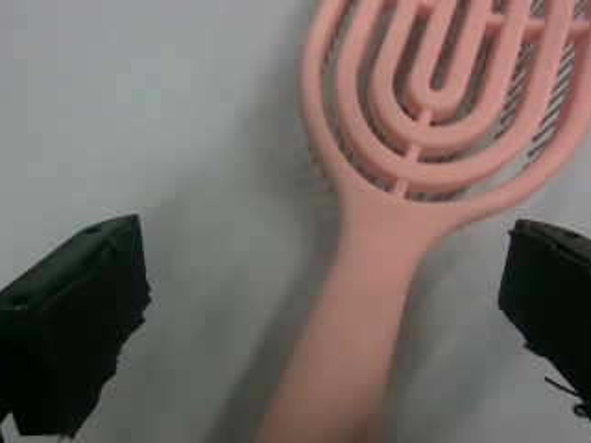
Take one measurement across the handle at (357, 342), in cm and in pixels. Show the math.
Real size: about 2.0 cm
Edge pixels: (309, 323), (391, 357)
Size in pixels = sqrt((391 - 309)^2 + (357 - 323)^2) = 89 px
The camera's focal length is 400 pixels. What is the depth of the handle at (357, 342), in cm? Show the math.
Depth = focal length * real size / size in pixels = 400 * 2.0 / 89 = 9.0 cm
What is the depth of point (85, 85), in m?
0.145
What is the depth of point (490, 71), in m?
0.104
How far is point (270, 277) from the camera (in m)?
0.125
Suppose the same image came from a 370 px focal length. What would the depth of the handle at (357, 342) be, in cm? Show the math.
Depth = focal length * real size / size in pixels = 370 * 2.0 / 89 = 8.3 cm
